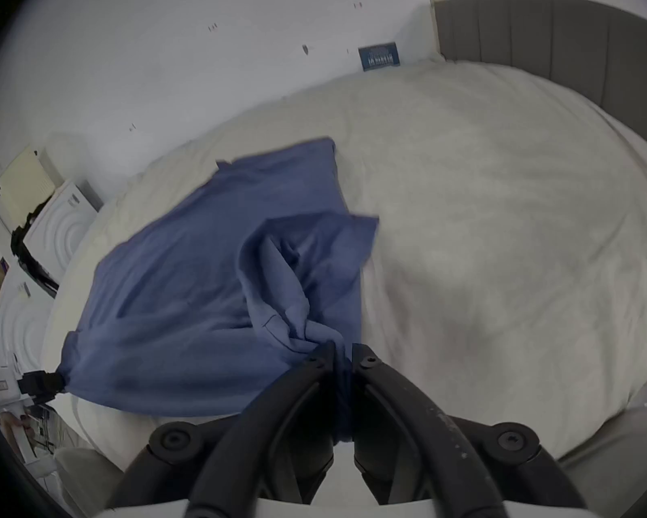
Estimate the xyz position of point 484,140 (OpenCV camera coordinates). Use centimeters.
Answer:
(22.0, -16.4, 23.5)

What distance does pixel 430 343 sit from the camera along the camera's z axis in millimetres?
140

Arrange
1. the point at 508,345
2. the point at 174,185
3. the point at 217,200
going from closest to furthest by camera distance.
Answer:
the point at 508,345 → the point at 217,200 → the point at 174,185

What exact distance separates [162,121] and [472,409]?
142.3 cm

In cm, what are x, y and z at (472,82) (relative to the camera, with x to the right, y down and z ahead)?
(35.0, -42.7, 36.2)

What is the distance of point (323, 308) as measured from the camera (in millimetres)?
173

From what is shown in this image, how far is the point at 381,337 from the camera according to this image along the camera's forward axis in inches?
6.10

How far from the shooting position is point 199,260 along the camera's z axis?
257 millimetres

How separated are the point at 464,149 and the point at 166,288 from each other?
0.421 m

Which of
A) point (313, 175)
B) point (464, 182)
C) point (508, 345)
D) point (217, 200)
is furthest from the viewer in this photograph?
point (217, 200)

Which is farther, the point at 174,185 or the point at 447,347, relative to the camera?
the point at 174,185

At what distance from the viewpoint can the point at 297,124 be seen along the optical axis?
0.455m

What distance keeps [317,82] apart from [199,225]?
936 mm

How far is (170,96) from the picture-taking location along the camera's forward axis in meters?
0.768

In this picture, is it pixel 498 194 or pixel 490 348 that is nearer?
pixel 490 348

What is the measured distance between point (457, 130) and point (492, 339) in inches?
11.74

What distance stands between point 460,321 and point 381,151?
0.243 meters

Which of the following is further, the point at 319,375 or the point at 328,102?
the point at 328,102

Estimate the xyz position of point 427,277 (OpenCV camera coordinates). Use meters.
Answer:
(0.082, 0.015, 0.168)

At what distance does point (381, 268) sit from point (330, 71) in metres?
1.039

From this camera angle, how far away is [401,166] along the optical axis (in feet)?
0.827

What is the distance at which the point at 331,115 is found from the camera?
43.0cm

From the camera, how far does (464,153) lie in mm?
233
